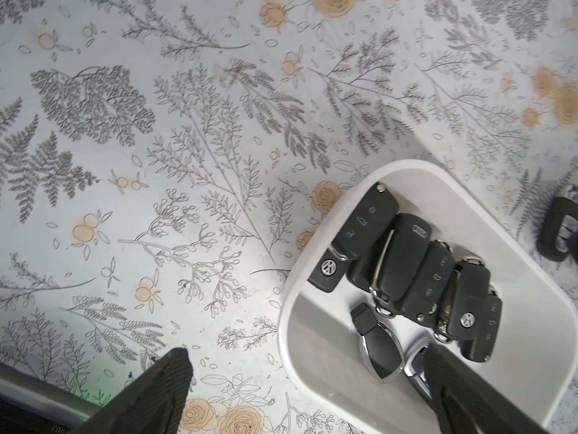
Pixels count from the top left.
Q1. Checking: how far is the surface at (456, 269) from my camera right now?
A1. Around 0.207m.

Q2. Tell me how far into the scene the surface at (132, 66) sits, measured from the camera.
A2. Around 0.184m.

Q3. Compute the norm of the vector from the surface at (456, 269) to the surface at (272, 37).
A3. Around 0.240m.

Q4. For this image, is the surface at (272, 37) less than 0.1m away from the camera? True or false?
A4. False.

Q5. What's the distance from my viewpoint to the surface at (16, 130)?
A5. Around 0.176m.

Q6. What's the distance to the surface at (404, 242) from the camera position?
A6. Around 0.186m.

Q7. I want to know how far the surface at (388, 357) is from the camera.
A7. Around 0.216m.

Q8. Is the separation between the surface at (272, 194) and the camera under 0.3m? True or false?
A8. True.

